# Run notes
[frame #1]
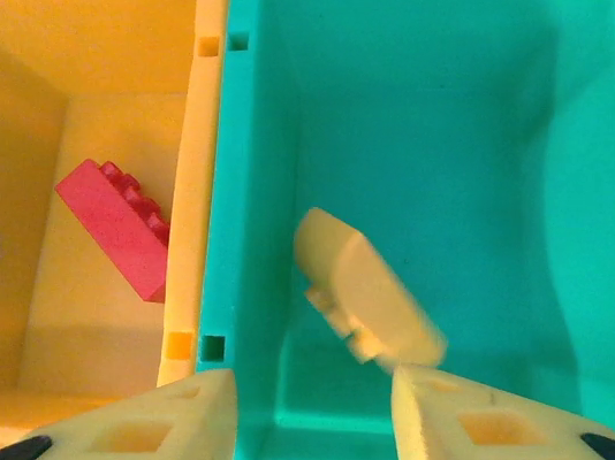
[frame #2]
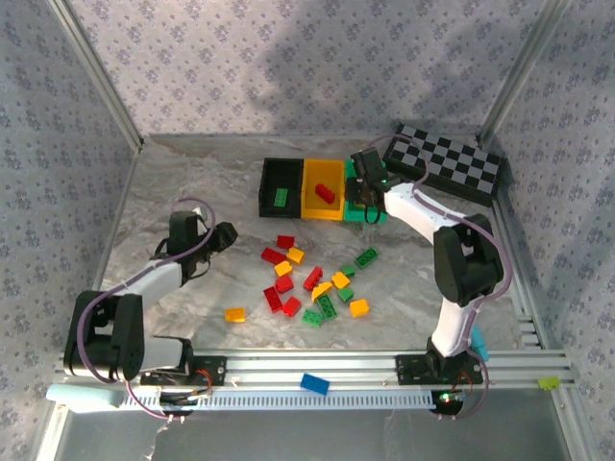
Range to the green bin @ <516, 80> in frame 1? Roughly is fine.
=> 7in
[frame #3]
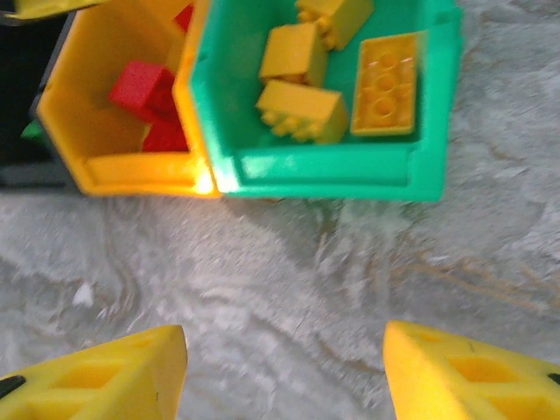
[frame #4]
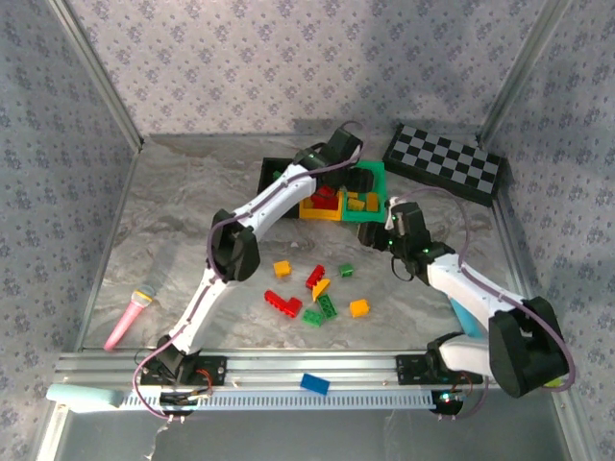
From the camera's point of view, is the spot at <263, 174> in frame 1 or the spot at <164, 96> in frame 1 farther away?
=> the spot at <164, 96> in frame 1
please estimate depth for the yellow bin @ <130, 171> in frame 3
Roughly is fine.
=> 9in
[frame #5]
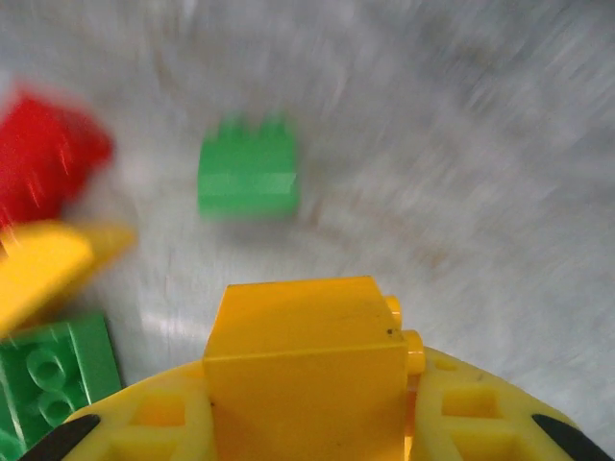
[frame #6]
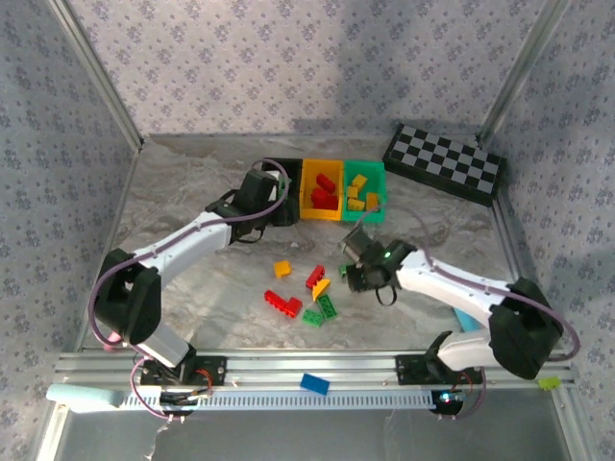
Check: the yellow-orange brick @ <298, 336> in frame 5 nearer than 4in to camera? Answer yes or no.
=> yes
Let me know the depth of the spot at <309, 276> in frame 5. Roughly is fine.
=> 6in
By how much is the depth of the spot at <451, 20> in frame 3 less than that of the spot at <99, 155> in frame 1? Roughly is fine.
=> 3in
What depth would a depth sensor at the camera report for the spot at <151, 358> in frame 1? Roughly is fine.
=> 8in
